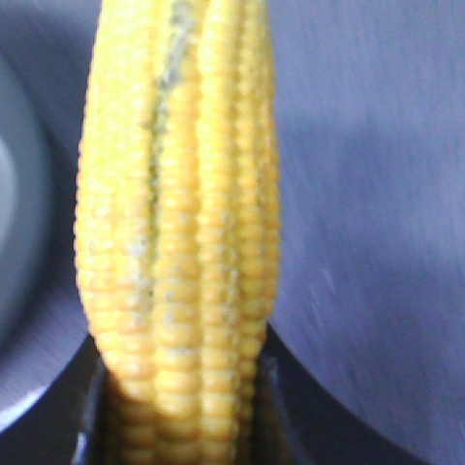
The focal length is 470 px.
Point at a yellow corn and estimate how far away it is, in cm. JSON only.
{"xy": [176, 228], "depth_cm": 7.6}
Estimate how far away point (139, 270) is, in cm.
7.6
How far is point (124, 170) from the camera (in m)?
0.079
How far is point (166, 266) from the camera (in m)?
0.075
